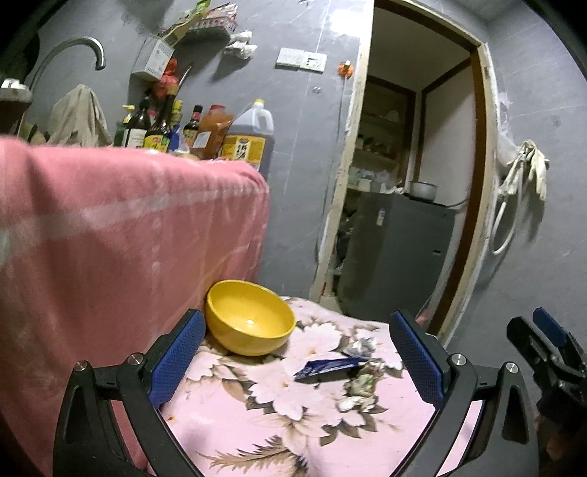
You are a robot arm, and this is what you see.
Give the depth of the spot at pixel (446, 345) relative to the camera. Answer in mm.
874
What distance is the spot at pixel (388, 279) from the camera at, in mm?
1183
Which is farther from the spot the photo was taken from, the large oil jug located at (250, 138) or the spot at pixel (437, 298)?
spot at pixel (437, 298)
